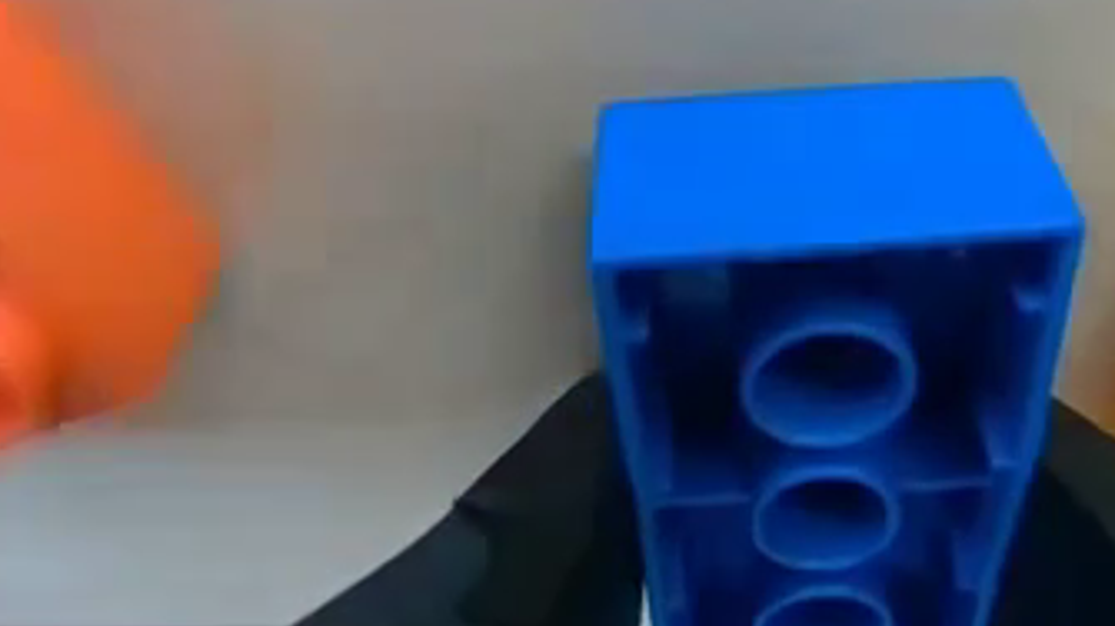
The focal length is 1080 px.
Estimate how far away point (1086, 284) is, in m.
0.111
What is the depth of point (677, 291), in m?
0.082
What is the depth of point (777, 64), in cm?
9.3
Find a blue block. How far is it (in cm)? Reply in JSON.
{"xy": [837, 234], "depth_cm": 7.2}
